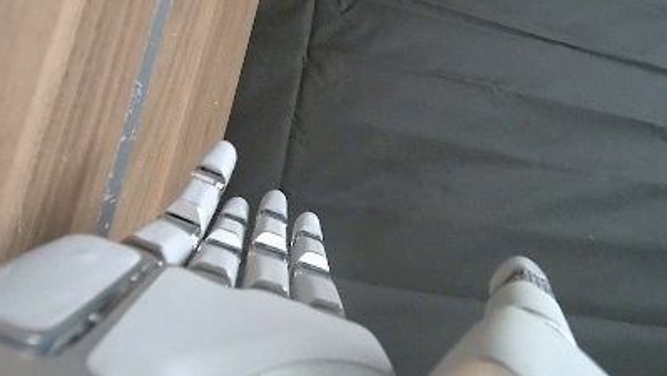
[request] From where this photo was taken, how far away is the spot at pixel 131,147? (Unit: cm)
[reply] 23.4 cm
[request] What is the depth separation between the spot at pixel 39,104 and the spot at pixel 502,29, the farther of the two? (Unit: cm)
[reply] 41.8 cm
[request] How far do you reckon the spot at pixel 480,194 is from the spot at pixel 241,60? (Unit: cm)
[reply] 37.5 cm
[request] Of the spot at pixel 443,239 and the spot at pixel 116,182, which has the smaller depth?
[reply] the spot at pixel 116,182
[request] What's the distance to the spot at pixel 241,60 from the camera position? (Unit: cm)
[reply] 49.1 cm
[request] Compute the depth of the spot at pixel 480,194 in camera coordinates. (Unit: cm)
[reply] 54.5 cm
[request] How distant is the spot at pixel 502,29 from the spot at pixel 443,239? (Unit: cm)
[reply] 29.8 cm
